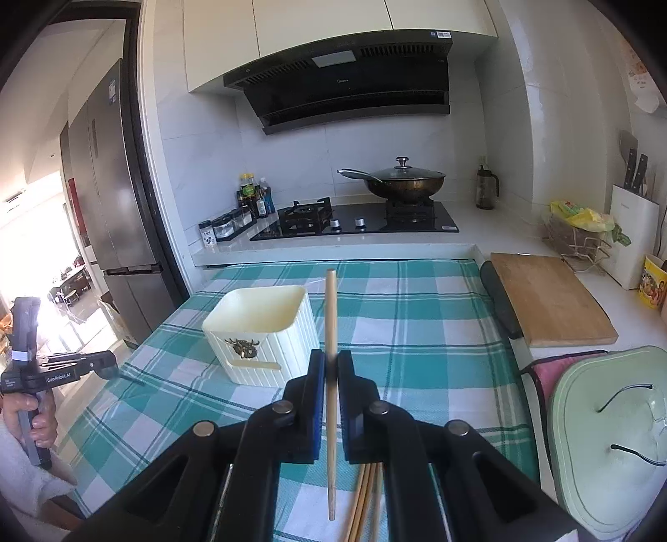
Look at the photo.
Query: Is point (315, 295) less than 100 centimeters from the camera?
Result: yes
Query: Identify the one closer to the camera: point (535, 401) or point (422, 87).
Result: point (535, 401)
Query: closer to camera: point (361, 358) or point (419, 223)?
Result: point (361, 358)
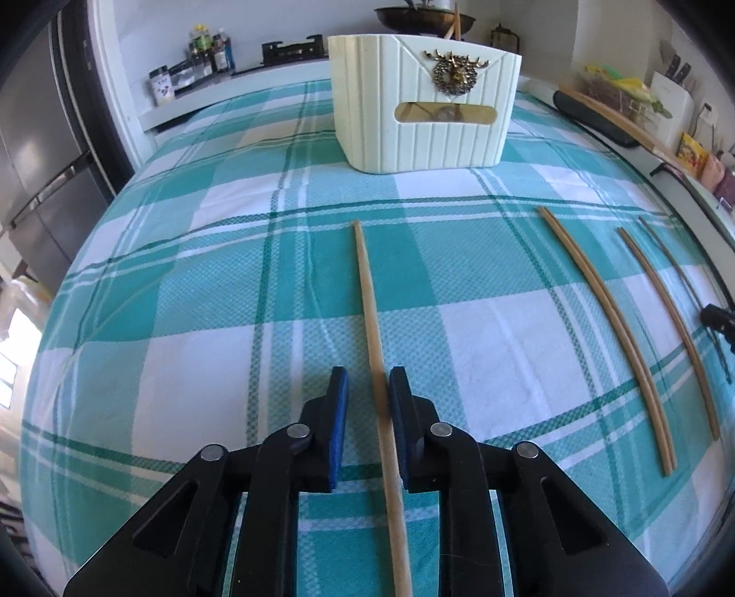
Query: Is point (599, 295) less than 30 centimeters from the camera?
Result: yes
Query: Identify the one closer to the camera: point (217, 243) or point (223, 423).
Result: point (223, 423)
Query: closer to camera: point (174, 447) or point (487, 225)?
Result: point (174, 447)
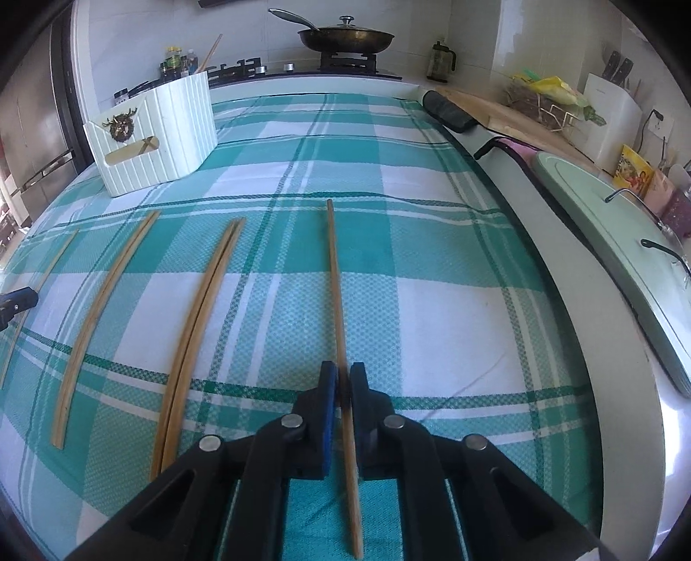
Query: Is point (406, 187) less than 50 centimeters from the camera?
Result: yes
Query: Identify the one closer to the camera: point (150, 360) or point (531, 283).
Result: point (150, 360)
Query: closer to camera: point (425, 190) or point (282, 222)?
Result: point (282, 222)
